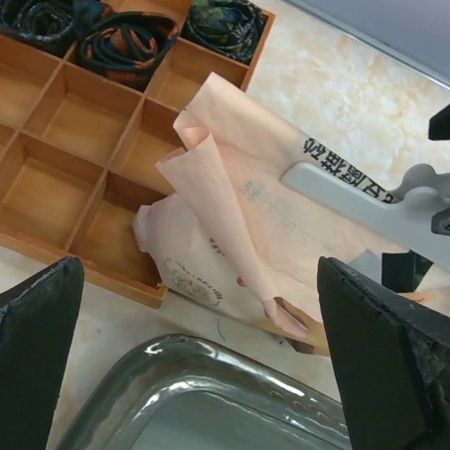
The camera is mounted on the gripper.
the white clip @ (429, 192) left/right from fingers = Right: 114 mm
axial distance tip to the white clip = 64 mm
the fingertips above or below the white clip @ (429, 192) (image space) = Below
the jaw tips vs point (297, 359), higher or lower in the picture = Higher
